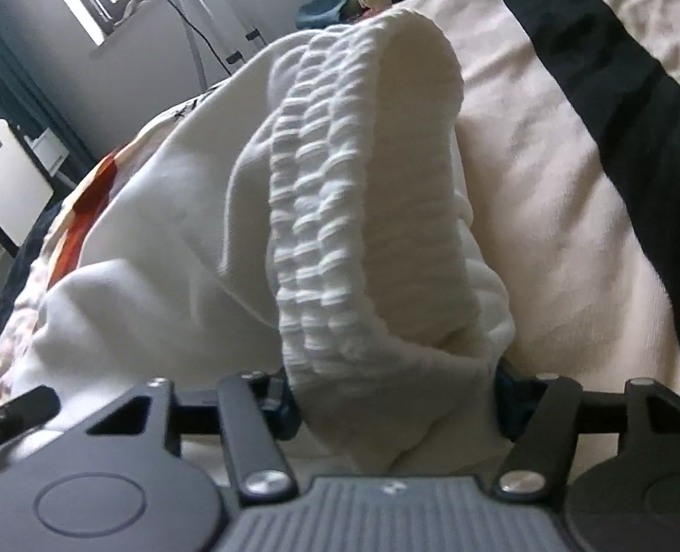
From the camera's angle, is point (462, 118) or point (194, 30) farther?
point (194, 30)

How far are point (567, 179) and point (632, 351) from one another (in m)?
0.112

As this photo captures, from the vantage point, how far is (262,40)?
1417 mm

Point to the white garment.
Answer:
[366, 219]

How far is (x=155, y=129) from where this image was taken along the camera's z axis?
544mm

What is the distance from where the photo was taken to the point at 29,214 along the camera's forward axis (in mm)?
1220

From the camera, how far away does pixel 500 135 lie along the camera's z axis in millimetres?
266

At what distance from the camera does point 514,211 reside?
226 mm

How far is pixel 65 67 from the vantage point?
149.6 centimetres

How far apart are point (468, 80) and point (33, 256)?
678mm

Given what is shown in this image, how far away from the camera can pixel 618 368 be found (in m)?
0.150

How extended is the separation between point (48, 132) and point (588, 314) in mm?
2098

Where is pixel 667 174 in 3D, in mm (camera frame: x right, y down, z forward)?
(177, -54, 184)

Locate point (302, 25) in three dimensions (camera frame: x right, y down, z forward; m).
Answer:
(-0.140, -0.793, 1.227)

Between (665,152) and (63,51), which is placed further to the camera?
(63,51)

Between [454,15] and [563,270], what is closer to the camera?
[563,270]

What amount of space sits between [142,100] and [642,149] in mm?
1894

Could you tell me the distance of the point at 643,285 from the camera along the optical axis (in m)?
0.162
